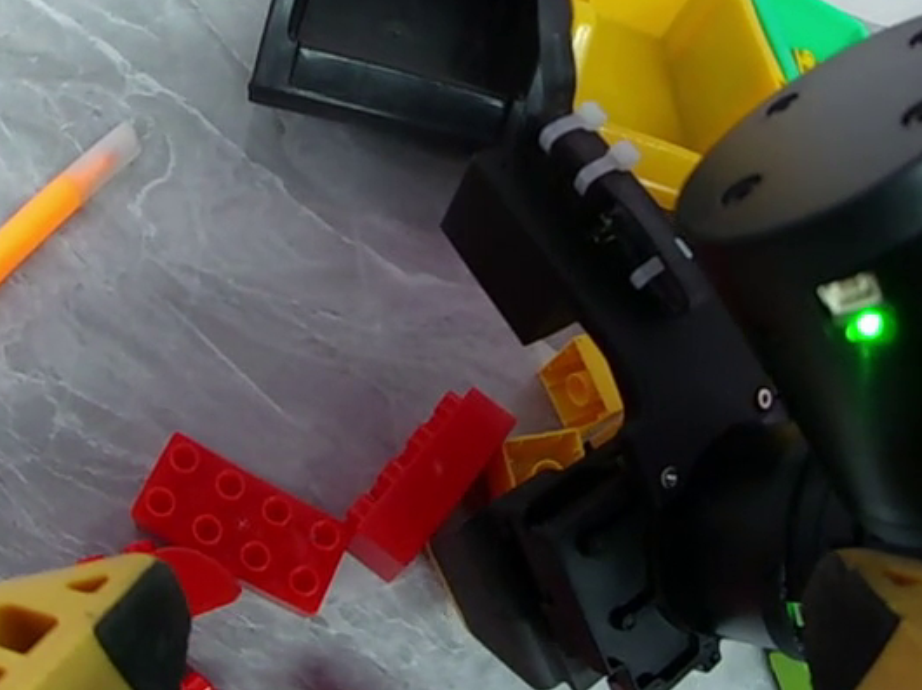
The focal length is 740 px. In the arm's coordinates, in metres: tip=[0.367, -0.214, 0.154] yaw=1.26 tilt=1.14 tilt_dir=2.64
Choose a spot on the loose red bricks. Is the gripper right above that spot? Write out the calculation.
Loose red bricks: pixel (242, 518)
Where the gripper would land: (326, 646)
Error right in the picture ≈ -0.031 m
Error up in the picture ≈ 0.035 m
Picture right, in the arm's axes = (cos(yaw), sin(yaw)) = (cos(1.26), sin(1.26)) = (0.306, 0.952)
Picture up, in the arm's axes = (-sin(yaw), cos(yaw)) = (-0.952, 0.306)
Move = error right * picture right + error up * picture up = -0.031 * (0.306, 0.952) + 0.035 * (-0.952, 0.306) = (-0.043, -0.019) m
Target = tip + move = (0.367, -0.214) + (-0.043, -0.019) = (0.324, -0.233) m
Length of the move = sqrt((-0.043)^2 + (-0.019)^2) = 0.047 m
Lined up (within 0.02 m)? 0.047 >= 0.02, so no
